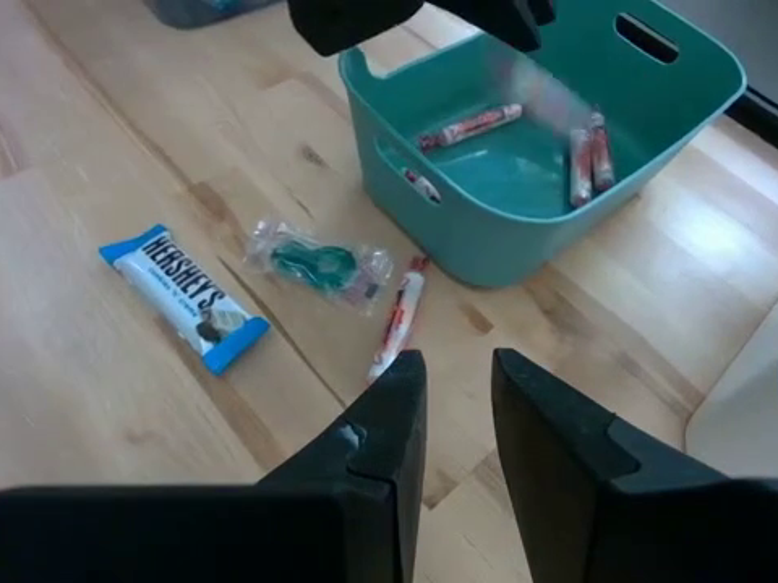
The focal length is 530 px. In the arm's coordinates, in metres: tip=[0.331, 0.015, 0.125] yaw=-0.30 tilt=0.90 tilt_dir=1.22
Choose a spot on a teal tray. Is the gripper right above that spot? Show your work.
Teal tray: at (504, 224)
Going straight down, the gripper lands at: (424, 495)
Gap right in the picture: about 0.028 m
Gap up in the picture: about 0.095 m
Picture right, in the arm's axes = (cos(yaw), sin(yaw)) = (cos(-0.30), sin(-0.30)) = (0.955, -0.296)
Picture up, in the arm's axes = (-sin(yaw), cos(yaw)) = (0.296, 0.955)
Move = gap right * picture right + gap up * picture up = 0.028 * (0.955, -0.296) + 0.095 * (0.296, 0.955) = (0.055, 0.082) m
Goal = tip + move = (0.331, 0.015) + (0.055, 0.082) = (0.386, 0.097) m
Distance to move = sqrt(0.055^2 + 0.082^2) = 0.099 m
Lined up (within 0.02 m)? 0.099 >= 0.02, so no
